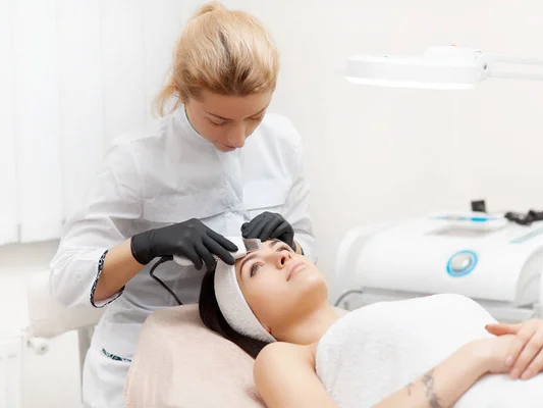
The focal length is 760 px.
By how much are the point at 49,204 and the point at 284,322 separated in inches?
44.1

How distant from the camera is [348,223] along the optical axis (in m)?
2.50

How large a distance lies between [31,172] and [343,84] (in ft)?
3.32

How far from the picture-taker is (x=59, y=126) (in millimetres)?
2319

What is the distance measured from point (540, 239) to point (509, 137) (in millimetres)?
494

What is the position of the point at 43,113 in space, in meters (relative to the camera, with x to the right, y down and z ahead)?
(-0.69, -0.27, 2.29)

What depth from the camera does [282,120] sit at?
1.89m

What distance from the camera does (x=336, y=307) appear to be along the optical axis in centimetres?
172

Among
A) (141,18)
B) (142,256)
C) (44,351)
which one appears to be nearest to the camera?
(142,256)

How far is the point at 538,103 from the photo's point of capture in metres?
2.08

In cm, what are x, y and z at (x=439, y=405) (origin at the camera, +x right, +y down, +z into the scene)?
(24, 28, 107)

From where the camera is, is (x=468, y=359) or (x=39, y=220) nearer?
(x=468, y=359)

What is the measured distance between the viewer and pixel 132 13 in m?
2.43

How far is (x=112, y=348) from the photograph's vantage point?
169 centimetres

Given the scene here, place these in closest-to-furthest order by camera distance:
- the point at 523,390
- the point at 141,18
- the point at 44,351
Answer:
the point at 523,390 → the point at 44,351 → the point at 141,18

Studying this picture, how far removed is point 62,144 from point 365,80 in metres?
1.30

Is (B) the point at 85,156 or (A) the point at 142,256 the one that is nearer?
(A) the point at 142,256

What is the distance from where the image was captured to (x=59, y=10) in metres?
2.28

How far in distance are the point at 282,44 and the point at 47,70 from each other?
2.57 ft

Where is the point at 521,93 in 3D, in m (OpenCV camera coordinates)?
(0.70, -0.31, 2.11)

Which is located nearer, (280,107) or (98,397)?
(98,397)

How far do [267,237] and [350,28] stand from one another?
1.05 m

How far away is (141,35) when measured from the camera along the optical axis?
96.6 inches
